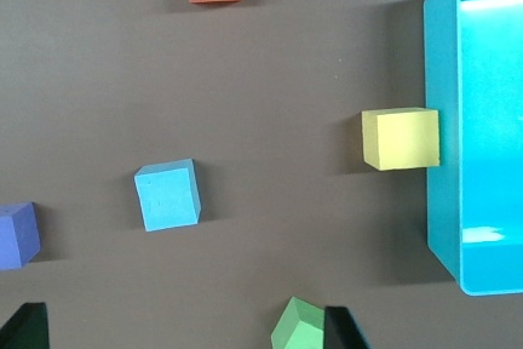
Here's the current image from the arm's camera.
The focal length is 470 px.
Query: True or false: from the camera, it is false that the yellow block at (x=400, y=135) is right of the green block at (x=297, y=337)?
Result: False
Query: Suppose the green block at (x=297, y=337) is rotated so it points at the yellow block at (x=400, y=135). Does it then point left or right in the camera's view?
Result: Right
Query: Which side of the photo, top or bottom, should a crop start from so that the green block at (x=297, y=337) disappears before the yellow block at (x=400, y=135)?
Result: Bottom
